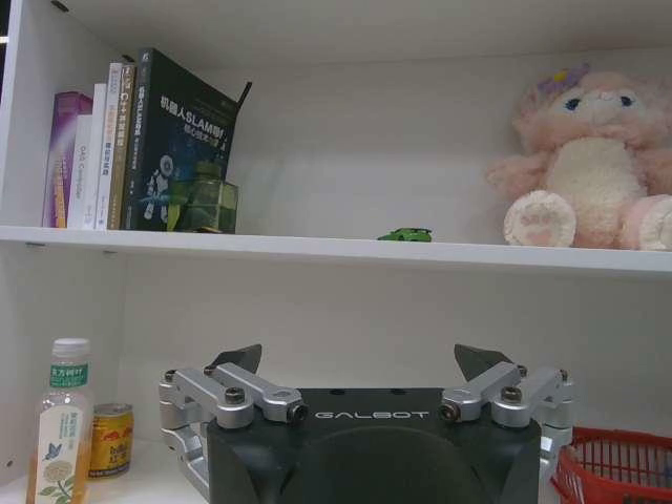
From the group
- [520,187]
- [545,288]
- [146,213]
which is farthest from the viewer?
[545,288]

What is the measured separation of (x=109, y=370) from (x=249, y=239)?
45.6cm

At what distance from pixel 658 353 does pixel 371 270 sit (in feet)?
1.361

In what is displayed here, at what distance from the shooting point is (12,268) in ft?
1.761

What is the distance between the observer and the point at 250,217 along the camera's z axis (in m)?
0.702

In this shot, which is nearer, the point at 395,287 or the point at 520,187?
the point at 520,187

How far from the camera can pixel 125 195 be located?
541 mm

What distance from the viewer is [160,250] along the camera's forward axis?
517 millimetres

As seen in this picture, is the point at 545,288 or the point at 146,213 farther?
the point at 545,288

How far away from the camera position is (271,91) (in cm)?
70.6

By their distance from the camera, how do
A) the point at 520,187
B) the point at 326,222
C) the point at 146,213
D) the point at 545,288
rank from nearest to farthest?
the point at 520,187, the point at 146,213, the point at 545,288, the point at 326,222

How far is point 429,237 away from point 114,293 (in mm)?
557

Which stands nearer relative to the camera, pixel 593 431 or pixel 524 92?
pixel 593 431

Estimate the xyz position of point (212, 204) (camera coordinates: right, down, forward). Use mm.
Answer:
(-173, -73, 574)

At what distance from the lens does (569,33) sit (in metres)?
0.564

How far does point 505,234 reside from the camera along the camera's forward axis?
1.467 feet

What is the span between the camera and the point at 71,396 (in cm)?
50.5

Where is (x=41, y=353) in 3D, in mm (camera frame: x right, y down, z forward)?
(-422, 139, 583)

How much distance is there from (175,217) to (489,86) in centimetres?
51.2

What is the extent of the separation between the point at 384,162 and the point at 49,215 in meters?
0.496

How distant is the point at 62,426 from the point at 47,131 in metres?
0.400

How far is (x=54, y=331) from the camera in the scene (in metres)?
0.602

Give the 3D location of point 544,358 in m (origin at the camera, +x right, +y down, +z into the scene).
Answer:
(0.301, 0.148, 0.590)
